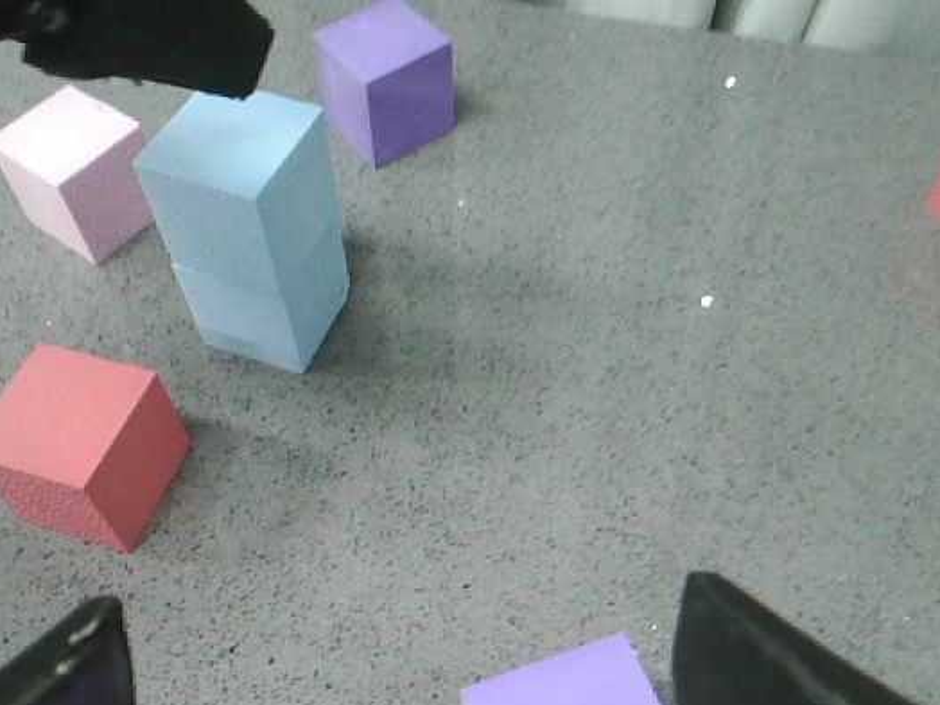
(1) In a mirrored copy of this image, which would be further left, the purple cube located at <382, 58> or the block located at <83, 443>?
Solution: The purple cube
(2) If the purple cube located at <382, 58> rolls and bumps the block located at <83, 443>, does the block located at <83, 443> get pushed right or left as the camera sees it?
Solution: Left
